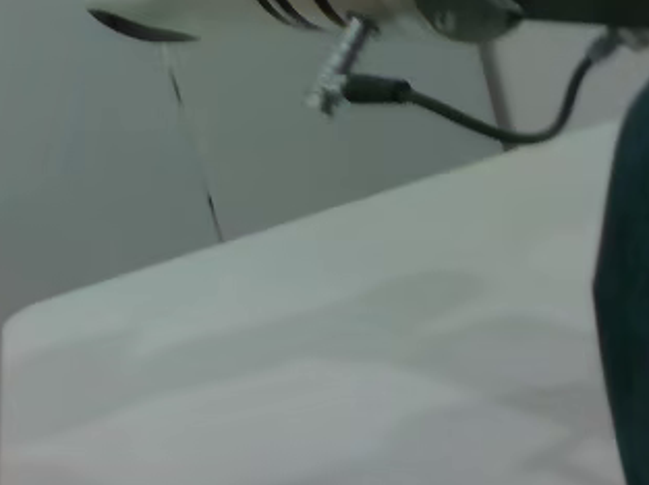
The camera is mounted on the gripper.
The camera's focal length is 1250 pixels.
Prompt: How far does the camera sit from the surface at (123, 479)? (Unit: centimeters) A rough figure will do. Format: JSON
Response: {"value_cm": 49}

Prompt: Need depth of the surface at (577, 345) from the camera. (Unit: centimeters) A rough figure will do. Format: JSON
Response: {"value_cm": 51}

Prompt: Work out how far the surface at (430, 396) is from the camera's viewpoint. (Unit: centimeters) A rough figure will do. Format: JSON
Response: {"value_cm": 50}

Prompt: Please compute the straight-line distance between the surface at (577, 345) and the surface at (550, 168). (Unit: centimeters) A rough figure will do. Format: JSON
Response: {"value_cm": 25}

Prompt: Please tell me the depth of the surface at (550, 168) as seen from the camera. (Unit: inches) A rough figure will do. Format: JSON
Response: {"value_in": 29}

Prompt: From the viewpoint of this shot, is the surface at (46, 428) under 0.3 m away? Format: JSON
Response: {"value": false}

